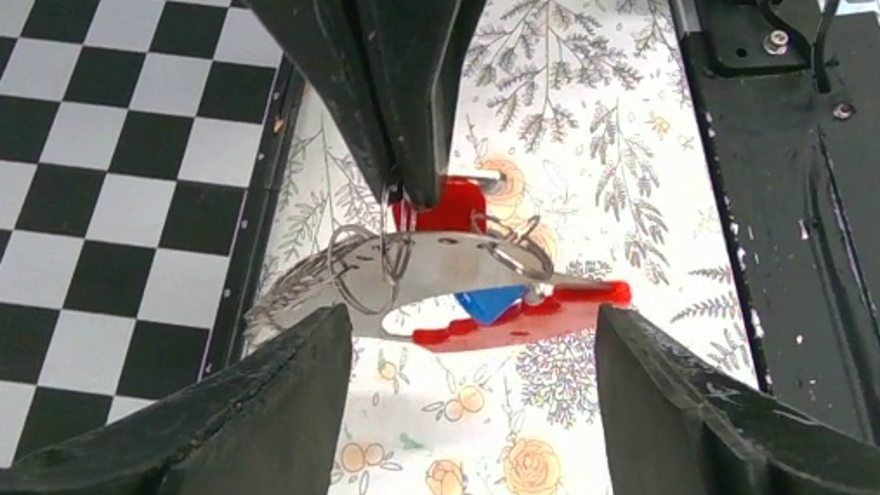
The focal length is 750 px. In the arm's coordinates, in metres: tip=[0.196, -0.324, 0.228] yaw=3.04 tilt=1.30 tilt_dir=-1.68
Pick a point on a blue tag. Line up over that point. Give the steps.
Blue tag: pixel (492, 310)
Spot straight below the gripper: (465, 464)
Offset right in the picture ≈ 0.006 m
Offset up in the picture ≈ 0.017 m
Picture right, in the arm's axes = (cos(yaw), sin(yaw)) = (cos(3.04), sin(3.04)) = (-0.995, 0.101)
Picture up, in the arm's axes = (-sin(yaw), cos(yaw)) = (-0.101, -0.995)
Move = offset right × picture right + offset up × picture up = 0.006 × (-0.995, 0.101) + 0.017 × (-0.101, -0.995) = (-0.008, -0.016) m
Target = tip + move = (0.196, -0.324) + (-0.008, -0.016) = (0.188, -0.340) m
Distance to move = √((-0.008)² + (-0.016)²) = 0.018 m
Lined up before moving (within 0.02 m)? 0.018 < 0.02, so yes
